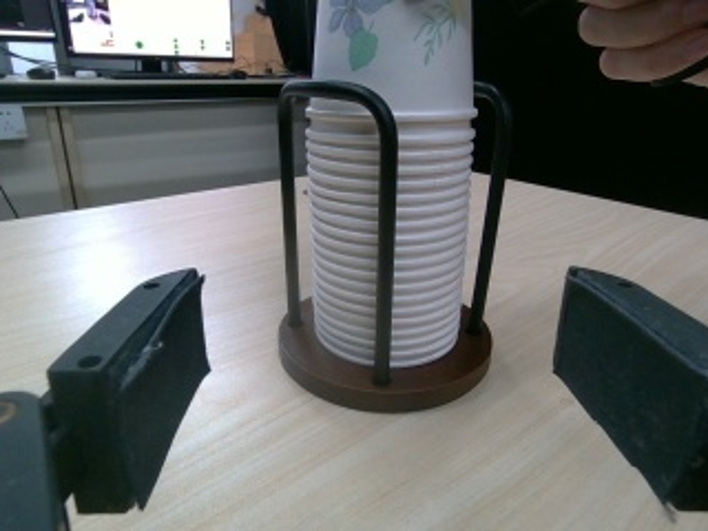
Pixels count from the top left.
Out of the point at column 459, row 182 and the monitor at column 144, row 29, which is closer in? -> point at column 459, row 182
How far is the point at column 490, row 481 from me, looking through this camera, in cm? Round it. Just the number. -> 17
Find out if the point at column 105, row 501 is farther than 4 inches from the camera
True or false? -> false
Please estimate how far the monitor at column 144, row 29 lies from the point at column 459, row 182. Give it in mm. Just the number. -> 1782
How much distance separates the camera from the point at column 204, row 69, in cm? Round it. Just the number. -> 181
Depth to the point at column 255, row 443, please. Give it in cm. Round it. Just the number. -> 18
